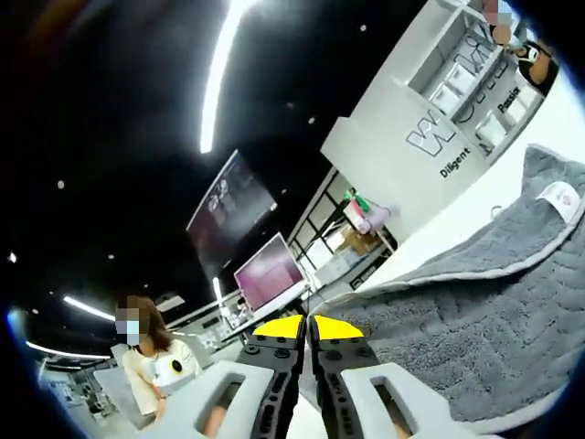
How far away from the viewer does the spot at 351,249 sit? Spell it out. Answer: Two hundred eighty-three centimetres.
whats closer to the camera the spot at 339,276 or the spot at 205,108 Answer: The spot at 205,108.
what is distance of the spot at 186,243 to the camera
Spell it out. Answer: Three hundred thirteen centimetres.
